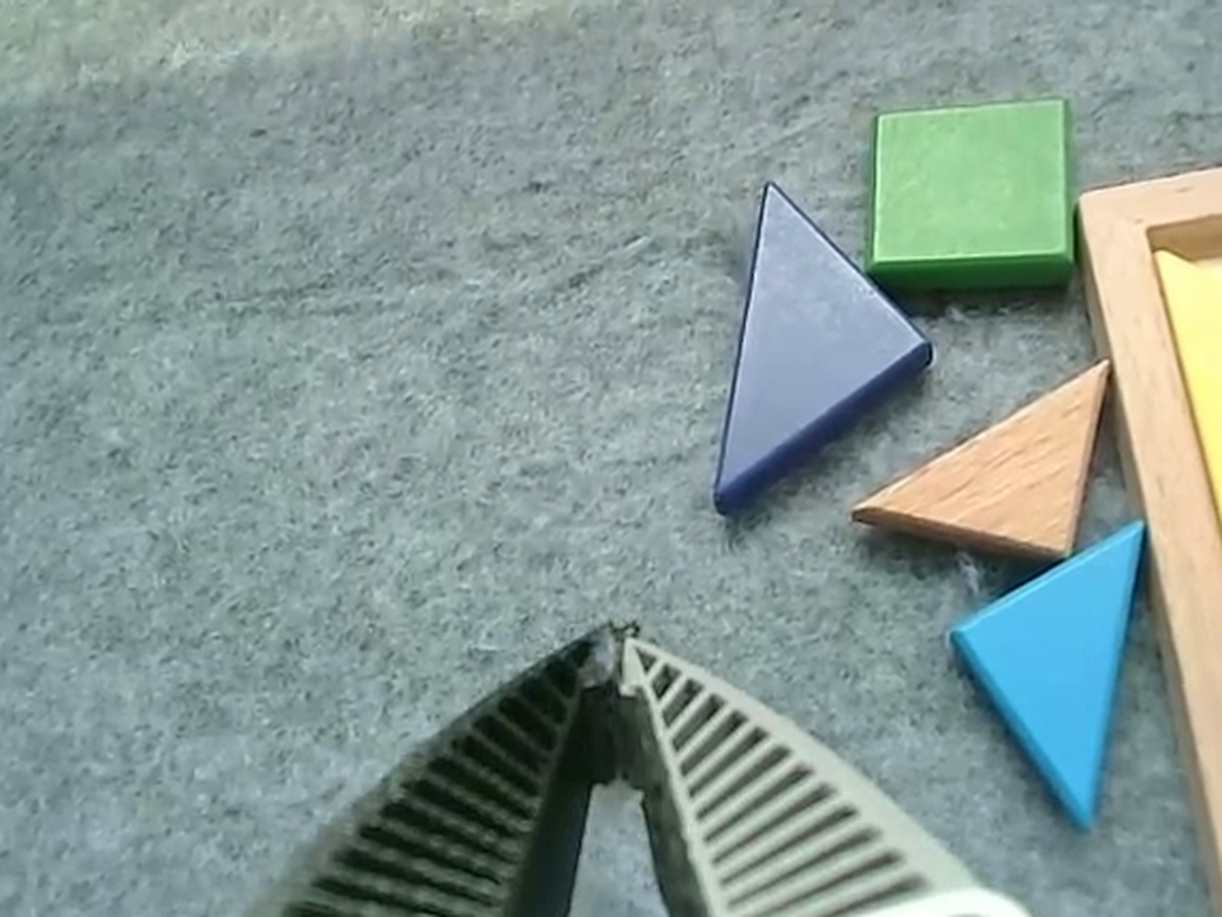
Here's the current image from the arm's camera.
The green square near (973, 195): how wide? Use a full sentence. The breadth of the green square near (973, 195) is about 0.033 m.
